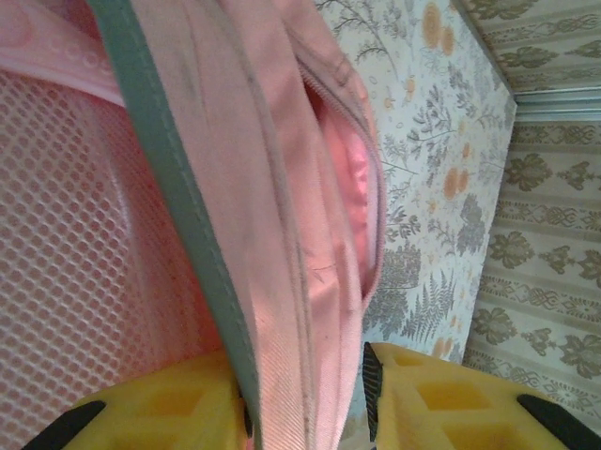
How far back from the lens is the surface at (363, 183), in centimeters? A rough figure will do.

About 18 cm.

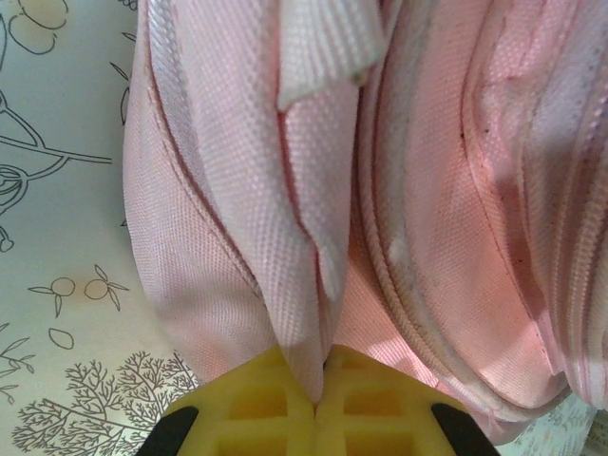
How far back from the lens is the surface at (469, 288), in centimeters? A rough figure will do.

About 10 cm.

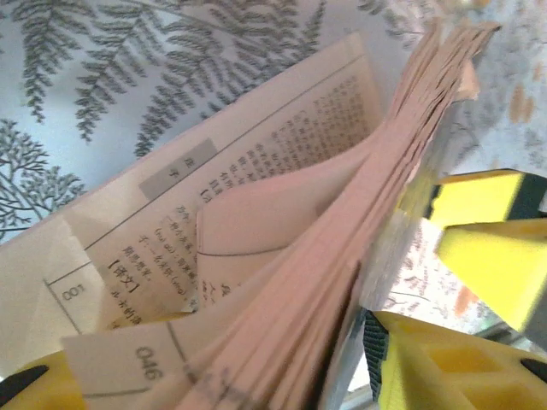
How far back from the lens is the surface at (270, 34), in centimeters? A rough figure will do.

About 13 cm.

